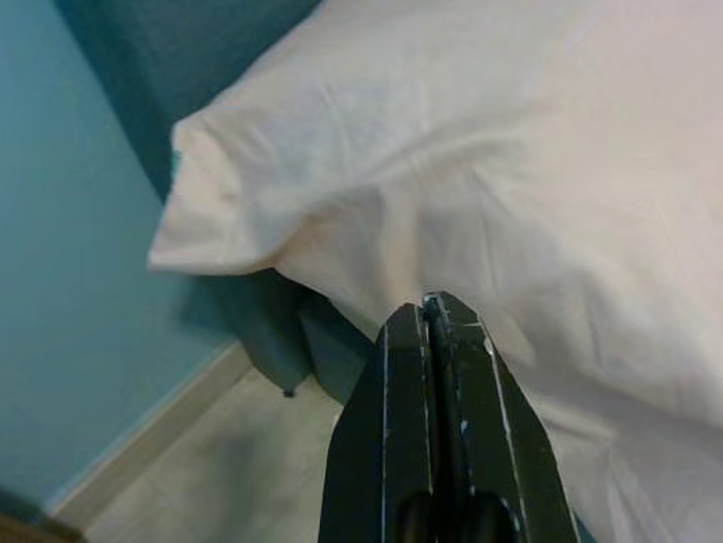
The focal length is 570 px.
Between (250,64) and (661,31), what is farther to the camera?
(250,64)

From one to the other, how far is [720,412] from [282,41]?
35.0 centimetres

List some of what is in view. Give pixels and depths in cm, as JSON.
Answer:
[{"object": "wooden floor", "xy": [207, 483], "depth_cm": 79.0}]

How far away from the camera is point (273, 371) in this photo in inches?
31.37

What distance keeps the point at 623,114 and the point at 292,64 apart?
0.209 metres

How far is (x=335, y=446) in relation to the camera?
78 millimetres

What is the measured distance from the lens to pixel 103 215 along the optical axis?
544mm

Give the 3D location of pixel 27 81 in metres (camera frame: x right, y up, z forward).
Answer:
(-0.246, 0.140, 0.431)

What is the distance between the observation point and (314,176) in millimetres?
346

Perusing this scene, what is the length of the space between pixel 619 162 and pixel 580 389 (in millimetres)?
115

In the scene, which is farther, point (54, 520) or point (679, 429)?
point (54, 520)

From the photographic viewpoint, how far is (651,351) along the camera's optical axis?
0.247 meters

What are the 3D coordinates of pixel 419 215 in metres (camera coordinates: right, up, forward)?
(0.031, 0.030, 0.308)

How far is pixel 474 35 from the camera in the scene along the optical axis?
32.2cm

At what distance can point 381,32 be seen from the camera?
351 millimetres

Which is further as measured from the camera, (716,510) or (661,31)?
(661,31)

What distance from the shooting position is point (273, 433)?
819 millimetres
